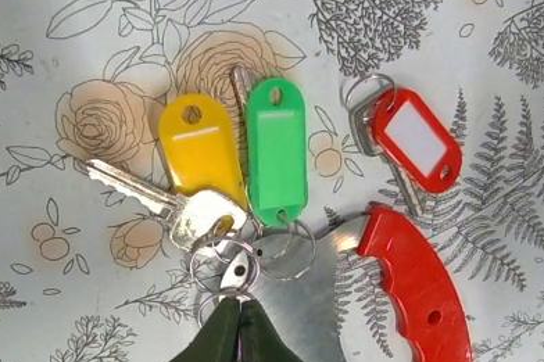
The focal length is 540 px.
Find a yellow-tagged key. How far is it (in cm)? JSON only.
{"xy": [197, 140], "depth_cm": 16.3}
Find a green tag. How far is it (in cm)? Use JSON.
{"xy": [275, 111], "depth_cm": 17.4}
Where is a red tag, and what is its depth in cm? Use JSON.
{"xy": [407, 129], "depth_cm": 19.4}
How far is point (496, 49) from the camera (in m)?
0.20
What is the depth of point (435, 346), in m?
0.23
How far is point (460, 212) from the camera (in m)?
0.22
